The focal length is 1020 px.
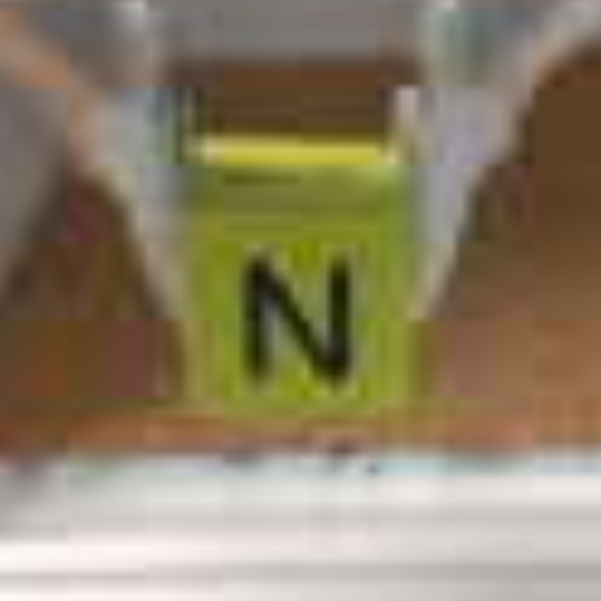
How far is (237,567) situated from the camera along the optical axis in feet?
0.92

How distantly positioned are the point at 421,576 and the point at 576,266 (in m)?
0.13

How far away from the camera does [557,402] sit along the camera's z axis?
0.30 m

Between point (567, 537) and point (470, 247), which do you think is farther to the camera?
point (470, 247)

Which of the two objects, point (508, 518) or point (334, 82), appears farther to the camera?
point (334, 82)

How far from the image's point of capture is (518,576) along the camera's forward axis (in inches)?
10.68

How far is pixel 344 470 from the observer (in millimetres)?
295

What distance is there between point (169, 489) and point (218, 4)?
1.009 feet

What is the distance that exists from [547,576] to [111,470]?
0.411ft

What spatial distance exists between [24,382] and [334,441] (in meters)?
0.10

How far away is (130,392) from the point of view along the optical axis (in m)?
0.32

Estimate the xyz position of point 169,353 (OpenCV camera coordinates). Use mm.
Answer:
(-42, 17, 330)

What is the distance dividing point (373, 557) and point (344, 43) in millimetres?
328

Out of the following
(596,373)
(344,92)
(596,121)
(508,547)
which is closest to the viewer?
(508,547)

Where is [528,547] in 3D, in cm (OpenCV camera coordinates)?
(6.2, 6.7, 27.8)

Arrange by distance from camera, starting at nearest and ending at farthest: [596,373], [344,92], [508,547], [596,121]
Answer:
[508,547] → [596,373] → [596,121] → [344,92]

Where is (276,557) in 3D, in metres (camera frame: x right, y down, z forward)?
(-0.007, 0.070, 0.283)

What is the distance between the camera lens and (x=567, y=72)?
0.50 metres

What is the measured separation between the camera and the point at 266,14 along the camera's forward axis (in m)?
0.53

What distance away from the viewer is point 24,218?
39.7 cm

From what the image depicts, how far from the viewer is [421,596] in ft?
0.89

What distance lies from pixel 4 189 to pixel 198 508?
15.4 centimetres

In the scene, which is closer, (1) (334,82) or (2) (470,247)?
(2) (470,247)
